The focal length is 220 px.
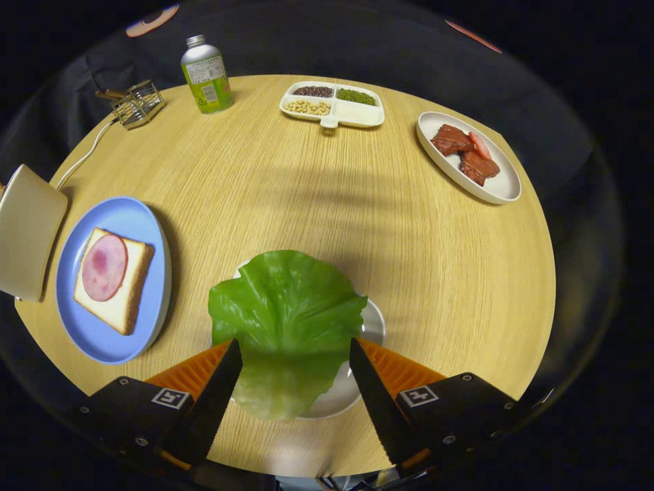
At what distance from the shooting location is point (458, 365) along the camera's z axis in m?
0.18

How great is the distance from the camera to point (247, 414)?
0.14 m

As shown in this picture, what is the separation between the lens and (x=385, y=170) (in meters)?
0.26

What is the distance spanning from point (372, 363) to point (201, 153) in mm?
326

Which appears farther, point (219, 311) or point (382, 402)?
point (219, 311)

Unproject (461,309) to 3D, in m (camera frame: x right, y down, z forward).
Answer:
(0.149, 0.076, 0.202)

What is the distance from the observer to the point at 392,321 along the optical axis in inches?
7.54

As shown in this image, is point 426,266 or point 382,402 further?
point 426,266

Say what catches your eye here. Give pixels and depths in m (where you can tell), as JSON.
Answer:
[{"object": "cream toaster", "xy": [24, 235]}, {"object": "tabletop", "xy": [276, 197], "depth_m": 0.229}, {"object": "white cord", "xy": [83, 158]}, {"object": "small white tray", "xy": [373, 324], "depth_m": 0.176}, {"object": "green bottle", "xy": [206, 75]}, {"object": "lettuce leaf", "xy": [287, 314], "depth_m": 0.146}]

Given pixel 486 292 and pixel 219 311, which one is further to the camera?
pixel 486 292

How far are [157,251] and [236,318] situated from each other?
12.3cm

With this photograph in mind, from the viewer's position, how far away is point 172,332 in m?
0.16

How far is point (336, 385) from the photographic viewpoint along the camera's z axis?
16.0 centimetres

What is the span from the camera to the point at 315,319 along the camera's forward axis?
0.15 meters

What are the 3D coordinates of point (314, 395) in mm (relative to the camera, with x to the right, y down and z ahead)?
(-5, 128, 132)

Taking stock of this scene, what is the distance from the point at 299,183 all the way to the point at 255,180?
1.98 inches

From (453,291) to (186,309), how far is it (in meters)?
0.27

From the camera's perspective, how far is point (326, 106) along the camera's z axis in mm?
280
